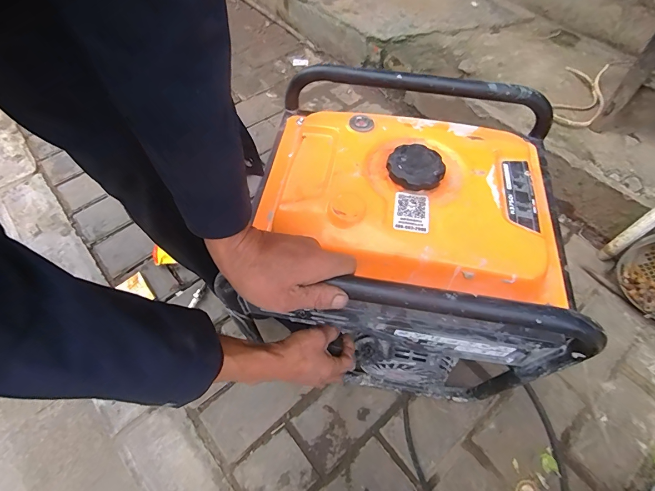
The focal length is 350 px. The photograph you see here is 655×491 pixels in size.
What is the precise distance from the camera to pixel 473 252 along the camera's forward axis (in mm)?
398

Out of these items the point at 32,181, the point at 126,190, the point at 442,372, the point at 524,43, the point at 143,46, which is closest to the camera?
the point at 143,46

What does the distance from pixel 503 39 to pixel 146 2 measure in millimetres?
1362

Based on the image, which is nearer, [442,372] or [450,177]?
[450,177]

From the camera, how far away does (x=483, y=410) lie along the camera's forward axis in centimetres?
71.8

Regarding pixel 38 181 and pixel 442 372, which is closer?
pixel 442 372

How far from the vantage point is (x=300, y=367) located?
1.479 feet

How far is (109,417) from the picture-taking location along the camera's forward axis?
2.291ft

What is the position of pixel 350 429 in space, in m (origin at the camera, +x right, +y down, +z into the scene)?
(0.046, 0.359, 0.693)

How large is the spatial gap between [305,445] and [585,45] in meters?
1.50

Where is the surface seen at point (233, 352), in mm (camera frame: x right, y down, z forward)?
(-103, 118, 389)

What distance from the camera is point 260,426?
694 millimetres

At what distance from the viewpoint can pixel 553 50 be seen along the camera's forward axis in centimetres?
120.3

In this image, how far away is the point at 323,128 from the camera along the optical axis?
50.3 centimetres

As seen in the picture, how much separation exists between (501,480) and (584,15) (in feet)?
4.66

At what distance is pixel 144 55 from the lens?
243 millimetres

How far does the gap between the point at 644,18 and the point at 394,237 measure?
129.4 cm

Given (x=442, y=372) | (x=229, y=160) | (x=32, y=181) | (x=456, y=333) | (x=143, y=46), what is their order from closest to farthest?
1. (x=143, y=46)
2. (x=229, y=160)
3. (x=456, y=333)
4. (x=442, y=372)
5. (x=32, y=181)

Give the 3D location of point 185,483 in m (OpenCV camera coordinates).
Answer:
(-0.259, 0.437, 0.650)

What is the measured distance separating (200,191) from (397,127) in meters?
0.31

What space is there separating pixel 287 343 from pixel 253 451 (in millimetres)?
357

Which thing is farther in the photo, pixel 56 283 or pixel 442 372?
pixel 442 372

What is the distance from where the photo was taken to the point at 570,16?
3.985 ft
